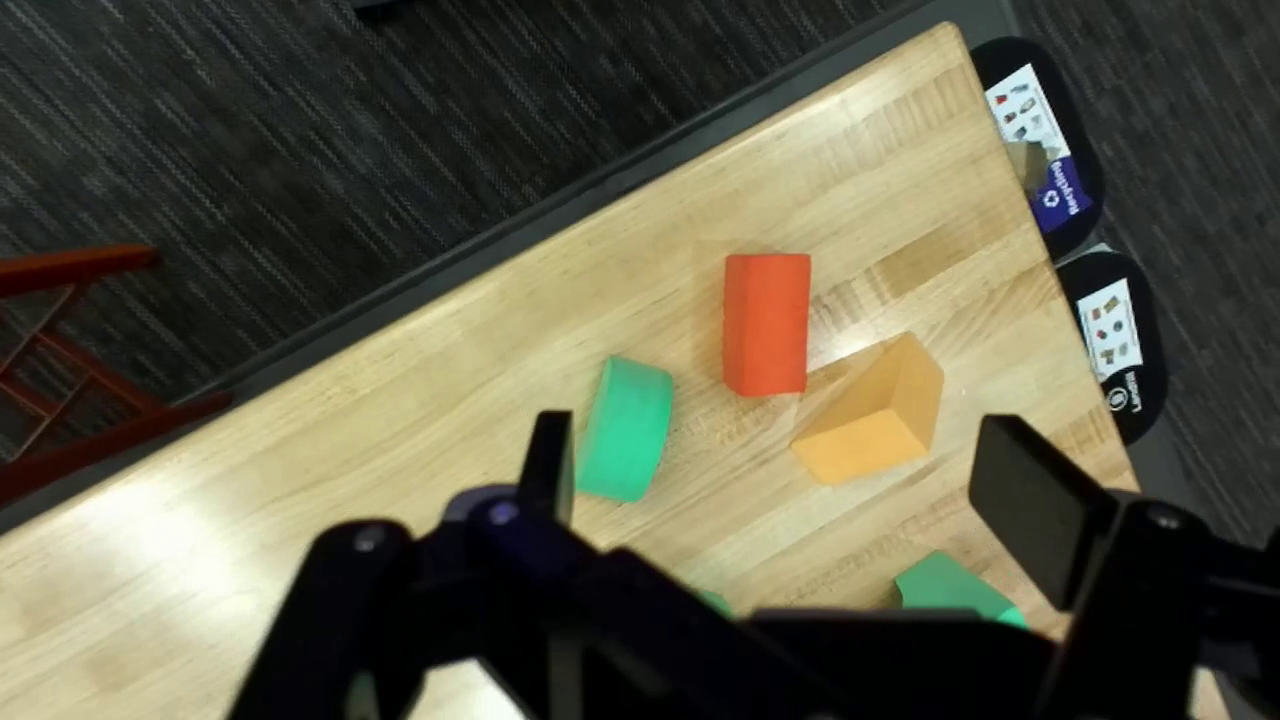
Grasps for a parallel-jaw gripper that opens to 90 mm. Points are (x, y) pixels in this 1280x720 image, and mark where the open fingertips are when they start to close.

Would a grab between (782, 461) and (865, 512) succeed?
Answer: No

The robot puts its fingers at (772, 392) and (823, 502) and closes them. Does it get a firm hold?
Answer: No

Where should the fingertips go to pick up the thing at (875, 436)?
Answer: [[860, 357], [907, 472]]

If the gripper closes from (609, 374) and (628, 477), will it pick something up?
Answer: No

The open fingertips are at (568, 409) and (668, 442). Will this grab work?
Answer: Yes

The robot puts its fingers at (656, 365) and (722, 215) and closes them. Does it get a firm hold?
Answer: No

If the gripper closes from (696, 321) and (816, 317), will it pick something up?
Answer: Yes

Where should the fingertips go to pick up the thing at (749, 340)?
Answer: [[723, 393], [789, 247]]

